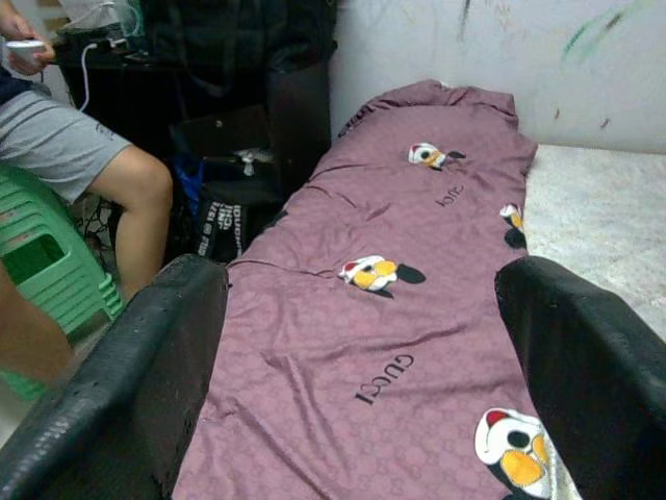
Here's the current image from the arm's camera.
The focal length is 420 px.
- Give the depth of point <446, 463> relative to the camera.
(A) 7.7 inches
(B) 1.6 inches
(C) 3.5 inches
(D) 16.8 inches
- D
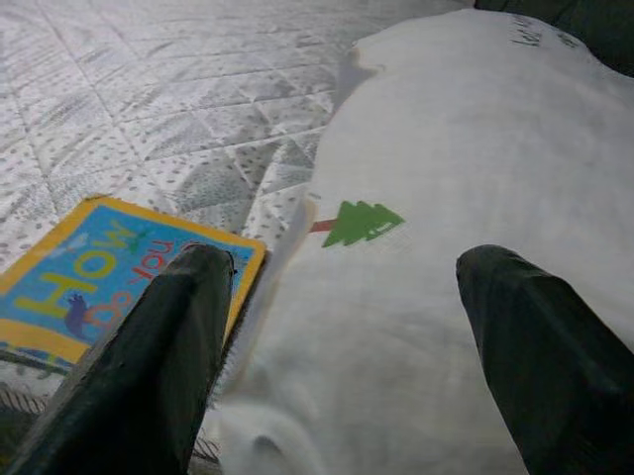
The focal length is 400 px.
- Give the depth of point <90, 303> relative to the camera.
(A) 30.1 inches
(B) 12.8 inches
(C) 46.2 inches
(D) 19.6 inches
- B
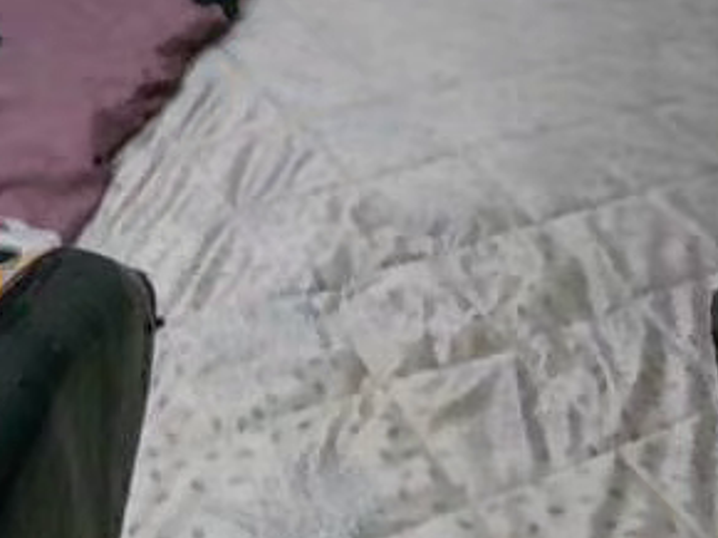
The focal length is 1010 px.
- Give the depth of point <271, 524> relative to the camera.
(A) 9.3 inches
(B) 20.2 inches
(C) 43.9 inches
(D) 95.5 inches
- B
